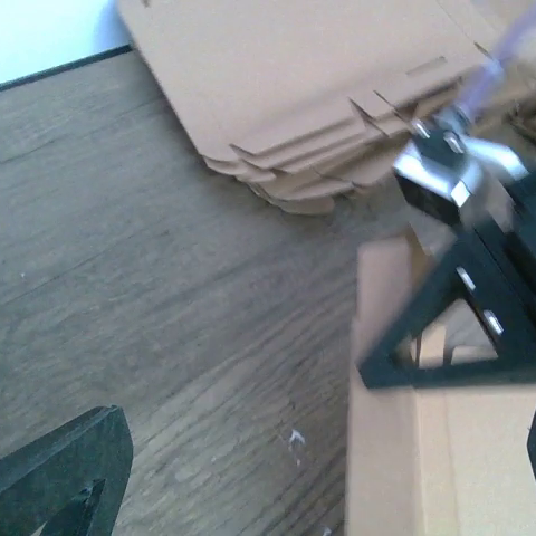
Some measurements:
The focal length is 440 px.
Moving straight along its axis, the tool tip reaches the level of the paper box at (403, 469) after 5.6 centimetres.
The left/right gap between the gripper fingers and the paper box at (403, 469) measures 3.1 centimetres to the right.
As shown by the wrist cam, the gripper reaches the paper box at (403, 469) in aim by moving down.
